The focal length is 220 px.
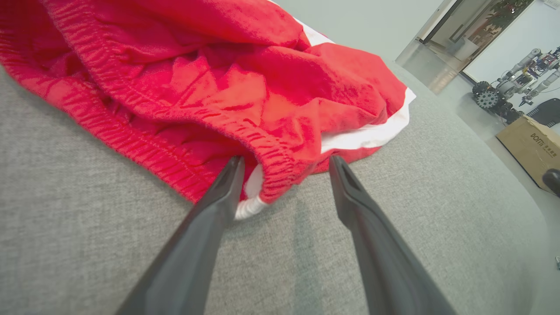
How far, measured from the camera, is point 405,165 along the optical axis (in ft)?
0.68

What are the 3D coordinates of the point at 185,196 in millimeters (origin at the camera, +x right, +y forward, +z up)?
(-45, 101, -22)

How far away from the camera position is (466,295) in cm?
14.9

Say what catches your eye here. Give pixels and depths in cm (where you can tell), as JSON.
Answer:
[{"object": "garment", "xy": [271, 183], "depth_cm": 9.1}, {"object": "cardboard box", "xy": [531, 150]}]

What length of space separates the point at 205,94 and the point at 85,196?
0.253ft

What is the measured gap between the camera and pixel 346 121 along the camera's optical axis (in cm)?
15.7

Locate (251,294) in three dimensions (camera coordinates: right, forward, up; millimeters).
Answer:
(-12, 93, -65)

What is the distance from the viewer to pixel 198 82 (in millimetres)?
132

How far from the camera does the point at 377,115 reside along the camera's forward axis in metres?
0.17

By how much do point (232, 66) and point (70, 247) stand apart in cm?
13.4

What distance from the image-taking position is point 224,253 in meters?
0.10

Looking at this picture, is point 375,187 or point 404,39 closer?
point 375,187

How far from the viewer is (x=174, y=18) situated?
0.12 meters

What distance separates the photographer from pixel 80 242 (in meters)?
0.08

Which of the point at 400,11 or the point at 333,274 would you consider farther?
the point at 400,11

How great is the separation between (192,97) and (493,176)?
1.388ft

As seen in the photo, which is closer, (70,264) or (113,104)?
(70,264)

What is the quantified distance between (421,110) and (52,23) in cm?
41.0
